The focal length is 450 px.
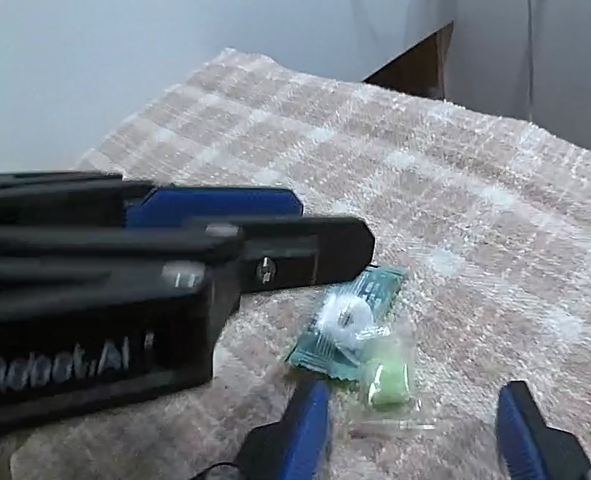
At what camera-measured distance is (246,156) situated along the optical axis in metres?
0.23

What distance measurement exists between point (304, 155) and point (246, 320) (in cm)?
9.0

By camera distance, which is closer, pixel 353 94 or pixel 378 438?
pixel 378 438

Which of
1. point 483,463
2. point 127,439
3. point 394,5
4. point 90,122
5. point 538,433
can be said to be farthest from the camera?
point 394,5

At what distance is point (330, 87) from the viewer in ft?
0.84

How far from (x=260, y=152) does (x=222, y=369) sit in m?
0.12

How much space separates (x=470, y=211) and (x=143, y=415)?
144mm

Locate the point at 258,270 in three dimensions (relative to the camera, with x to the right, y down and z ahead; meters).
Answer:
(-0.008, 0.007, 0.100)

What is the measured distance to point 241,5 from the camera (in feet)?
1.18

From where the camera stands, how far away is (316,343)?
145 mm

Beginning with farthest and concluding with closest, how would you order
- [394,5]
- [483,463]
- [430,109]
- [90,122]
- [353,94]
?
[394,5] > [90,122] > [353,94] > [430,109] > [483,463]

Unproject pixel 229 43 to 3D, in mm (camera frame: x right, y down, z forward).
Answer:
(-64, -169, 370)

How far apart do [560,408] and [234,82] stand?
0.870 feet

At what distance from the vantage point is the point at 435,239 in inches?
6.41

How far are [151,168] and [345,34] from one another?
31.0cm

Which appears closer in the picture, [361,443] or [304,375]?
[361,443]

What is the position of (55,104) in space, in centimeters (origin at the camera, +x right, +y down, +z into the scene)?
(-17.6, -9.6, 28.2)

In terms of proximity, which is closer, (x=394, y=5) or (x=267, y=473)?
(x=267, y=473)

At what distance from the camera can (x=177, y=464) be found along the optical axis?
5.18 inches

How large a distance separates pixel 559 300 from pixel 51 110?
1.068ft

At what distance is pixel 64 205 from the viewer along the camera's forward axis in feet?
0.40

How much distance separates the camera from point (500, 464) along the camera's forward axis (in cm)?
10.5

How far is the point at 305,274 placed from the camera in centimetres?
10.8
